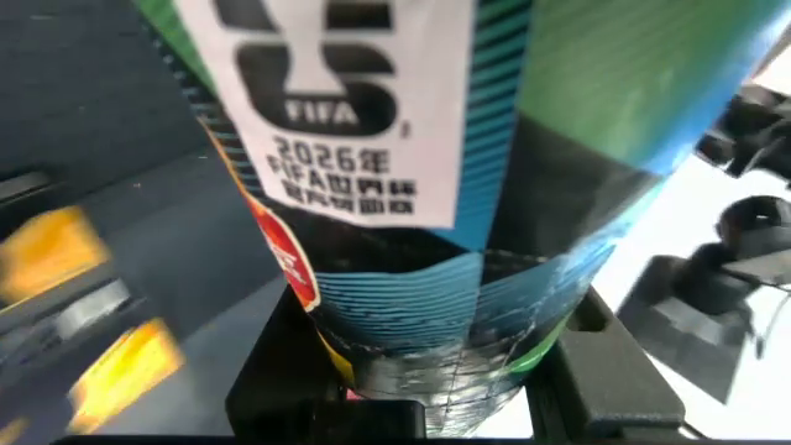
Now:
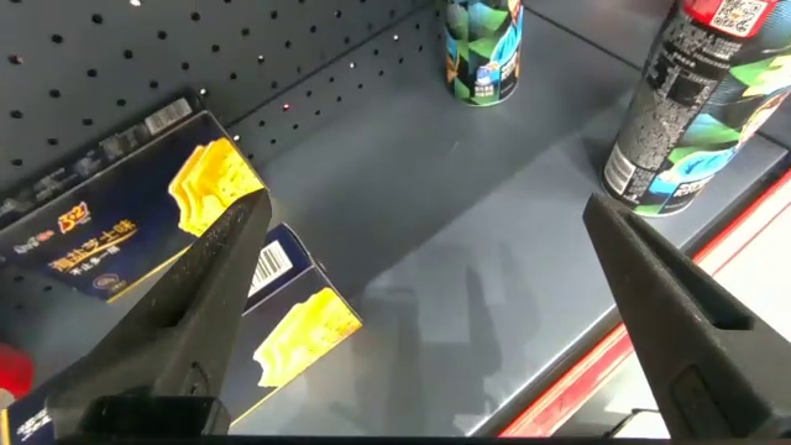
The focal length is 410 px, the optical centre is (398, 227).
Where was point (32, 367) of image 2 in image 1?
out of view
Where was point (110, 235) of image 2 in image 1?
out of view
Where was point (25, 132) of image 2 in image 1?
out of view
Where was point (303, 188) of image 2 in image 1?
[136, 253]
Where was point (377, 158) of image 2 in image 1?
[208, 231]
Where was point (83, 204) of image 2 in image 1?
out of view
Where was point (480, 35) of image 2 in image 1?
hidden
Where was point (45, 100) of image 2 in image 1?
out of view
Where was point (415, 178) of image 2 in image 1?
[239, 248]
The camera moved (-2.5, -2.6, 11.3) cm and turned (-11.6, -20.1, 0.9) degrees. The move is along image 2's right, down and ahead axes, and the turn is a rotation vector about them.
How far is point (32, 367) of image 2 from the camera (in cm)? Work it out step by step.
Match in image 1: out of view, so can't triangulate
Depth ≈ 30.4 cm
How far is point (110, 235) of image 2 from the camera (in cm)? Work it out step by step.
Match in image 1: out of view, so can't triangulate
Depth ≈ 28.7 cm
